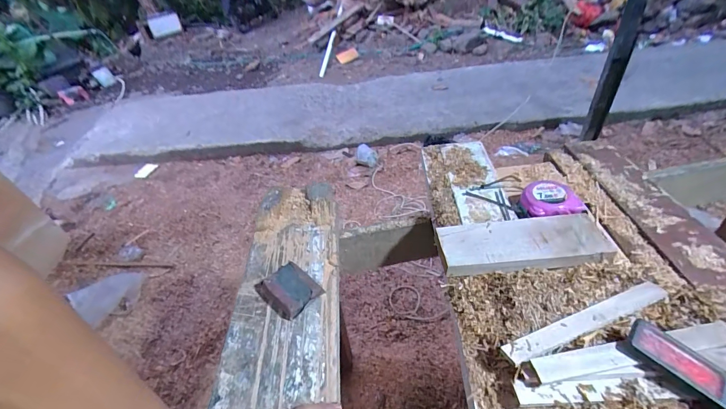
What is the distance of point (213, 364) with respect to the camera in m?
1.03

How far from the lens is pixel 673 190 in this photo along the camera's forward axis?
657mm

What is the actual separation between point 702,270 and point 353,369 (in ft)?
2.27

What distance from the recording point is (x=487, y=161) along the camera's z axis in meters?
0.66

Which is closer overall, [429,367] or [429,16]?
[429,367]

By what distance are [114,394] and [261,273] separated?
0.28 metres

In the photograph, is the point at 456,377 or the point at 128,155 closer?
the point at 456,377

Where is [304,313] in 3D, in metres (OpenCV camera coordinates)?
(-0.077, 0.142, 0.437)

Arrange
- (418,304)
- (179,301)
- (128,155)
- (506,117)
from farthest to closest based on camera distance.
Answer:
(128,155) → (506,117) → (179,301) → (418,304)

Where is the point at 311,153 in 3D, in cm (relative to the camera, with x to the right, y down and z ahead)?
(-31.5, -31.2, 202.4)

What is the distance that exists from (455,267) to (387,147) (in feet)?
5.36

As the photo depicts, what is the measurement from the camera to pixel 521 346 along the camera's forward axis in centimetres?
36.0

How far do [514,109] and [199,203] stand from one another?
1.80 m

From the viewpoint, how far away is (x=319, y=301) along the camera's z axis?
0.45 meters

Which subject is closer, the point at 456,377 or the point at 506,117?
the point at 456,377

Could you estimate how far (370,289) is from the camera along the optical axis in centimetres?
115.9

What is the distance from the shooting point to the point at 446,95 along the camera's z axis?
211.4 cm

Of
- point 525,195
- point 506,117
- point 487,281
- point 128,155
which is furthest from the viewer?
point 128,155

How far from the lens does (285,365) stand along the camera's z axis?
1.275 ft

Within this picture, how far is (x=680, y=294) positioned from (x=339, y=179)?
1.51 m

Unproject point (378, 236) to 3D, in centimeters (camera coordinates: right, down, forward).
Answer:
(2.9, 6.1, 64.0)

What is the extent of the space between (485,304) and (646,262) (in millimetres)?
235

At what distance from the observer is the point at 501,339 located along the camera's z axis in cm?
38.0
